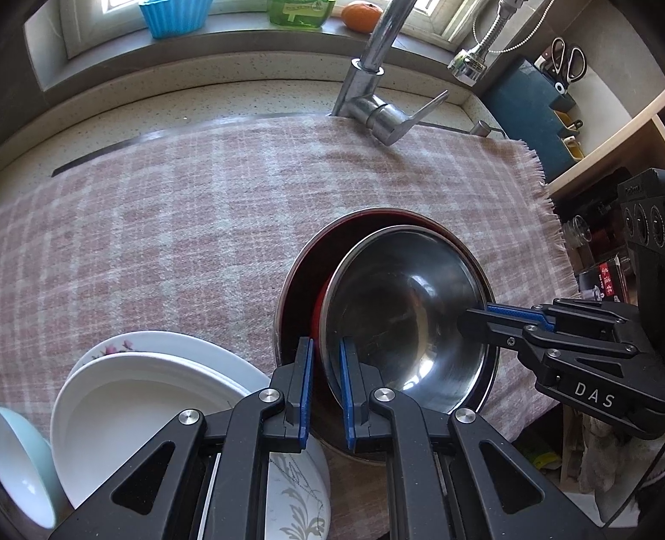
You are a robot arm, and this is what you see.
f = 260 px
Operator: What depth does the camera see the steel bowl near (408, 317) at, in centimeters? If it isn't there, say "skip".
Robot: about 16.3 cm
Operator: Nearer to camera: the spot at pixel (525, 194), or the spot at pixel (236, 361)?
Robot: the spot at pixel (236, 361)
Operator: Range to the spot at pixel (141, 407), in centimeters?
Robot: about 12.0 cm
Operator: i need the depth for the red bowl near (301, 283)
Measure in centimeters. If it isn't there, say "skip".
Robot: about 12.5 cm
